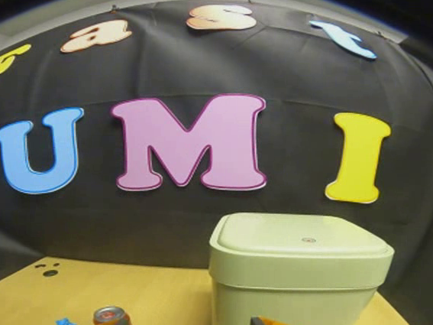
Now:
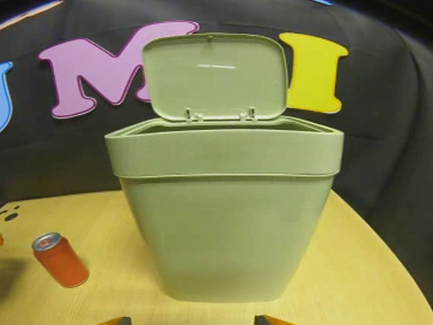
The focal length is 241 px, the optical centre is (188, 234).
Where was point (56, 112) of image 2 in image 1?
[122, 181]
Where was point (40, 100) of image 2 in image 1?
[107, 163]
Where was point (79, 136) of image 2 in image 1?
[140, 211]
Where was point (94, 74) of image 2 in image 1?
[164, 147]
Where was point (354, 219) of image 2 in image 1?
[384, 301]
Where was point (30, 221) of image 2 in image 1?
[72, 282]
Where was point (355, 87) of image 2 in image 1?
[392, 171]
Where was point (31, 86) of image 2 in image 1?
[101, 145]
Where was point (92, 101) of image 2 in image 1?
[159, 177]
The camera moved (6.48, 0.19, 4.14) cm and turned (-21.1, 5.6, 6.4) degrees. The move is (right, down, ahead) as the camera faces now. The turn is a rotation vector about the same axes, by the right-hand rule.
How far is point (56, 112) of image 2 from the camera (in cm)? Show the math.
Same point in image 1: (122, 181)
Lens distortion: too large to triangulate
Depth by eye ≈ 45.2 cm
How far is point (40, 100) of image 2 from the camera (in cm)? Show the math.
Same point in image 1: (107, 163)
Lens distortion: too large to triangulate
Depth by eye ≈ 41.5 cm
